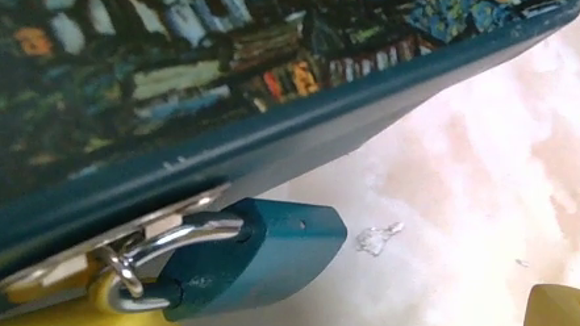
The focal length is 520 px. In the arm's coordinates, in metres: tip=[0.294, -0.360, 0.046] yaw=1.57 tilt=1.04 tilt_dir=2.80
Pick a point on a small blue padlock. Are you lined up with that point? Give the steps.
Small blue padlock: pixel (247, 255)
Spot straight below the gripper: (286, 324)
Offset right in the picture ≈ -0.023 m
Offset up in the picture ≈ 0.005 m
Picture right, in the arm's axes = (cos(yaw), sin(yaw)) = (cos(1.57), sin(1.57)) = (0.001, 1.000)
Picture up, in the arm's axes = (-sin(yaw), cos(yaw)) = (-1.000, 0.001)
Move = offset right × picture right + offset up × picture up = -0.023 × (0.001, 1.000) + 0.005 × (-1.000, 0.001) = (-0.005, -0.023) m
Target = tip + move = (0.294, -0.360) + (-0.005, -0.023) = (0.289, -0.383) m
Length of the move = √((-0.005)² + (-0.023)²) = 0.024 m
Lined up (within 0.02 m)? 0.024 ≥ 0.02, so no
